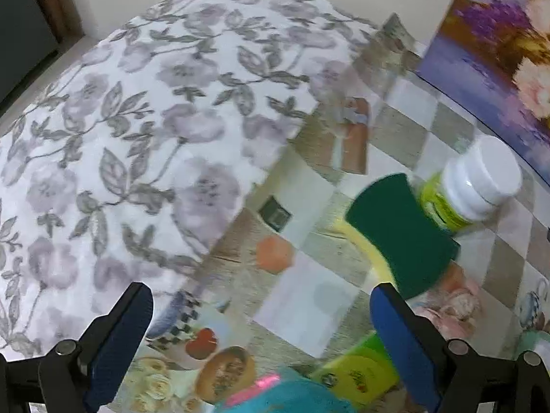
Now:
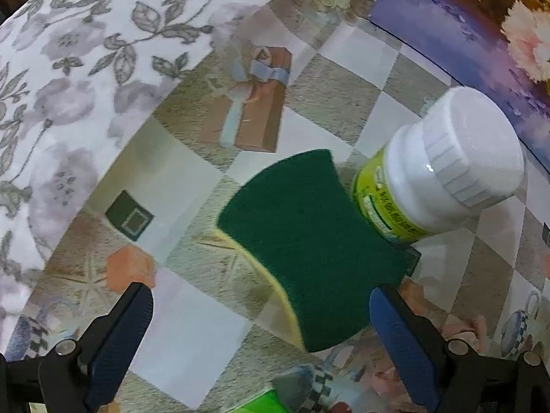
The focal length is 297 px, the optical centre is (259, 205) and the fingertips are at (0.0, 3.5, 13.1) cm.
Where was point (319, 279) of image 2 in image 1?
[406, 255]
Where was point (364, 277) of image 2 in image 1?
[430, 258]
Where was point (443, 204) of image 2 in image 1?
[481, 206]
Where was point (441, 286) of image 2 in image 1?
[475, 268]
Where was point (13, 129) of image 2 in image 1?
[142, 141]
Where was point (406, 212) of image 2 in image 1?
[457, 211]
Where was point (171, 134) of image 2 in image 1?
[302, 158]
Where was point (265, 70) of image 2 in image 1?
[353, 115]
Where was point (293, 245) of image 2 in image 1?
[390, 233]
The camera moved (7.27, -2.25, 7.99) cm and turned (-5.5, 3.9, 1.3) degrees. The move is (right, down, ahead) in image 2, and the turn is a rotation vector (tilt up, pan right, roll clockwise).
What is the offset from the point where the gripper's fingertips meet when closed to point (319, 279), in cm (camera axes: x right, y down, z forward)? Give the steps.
In image 1: (406, 255)
Lens distortion: too large to triangulate
Estimated depth ~ 14.5 cm
Right of the camera ~ 3.1 cm
Down from the camera ~ 3.7 cm
Offset = (right, down, depth) - fingertips = (3.1, 3.7, 14.5) - (0.0, 3.5, 13.1) = (3.1, 0.2, 1.4) cm
Is that point where the fingertips would close? maybe
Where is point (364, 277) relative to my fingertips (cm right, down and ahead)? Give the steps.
In image 1: (430, 258)
Lens distortion: too large to triangulate
Estimated depth ~ 14.8 cm
Right of the camera ~ 5.6 cm
Down from the camera ~ 3.9 cm
Offset = (right, down, depth) - fingertips = (5.6, 3.9, 14.8) - (0.0, 3.5, 13.1) = (5.6, 0.4, 1.7) cm
Is that point where the fingertips would close? no
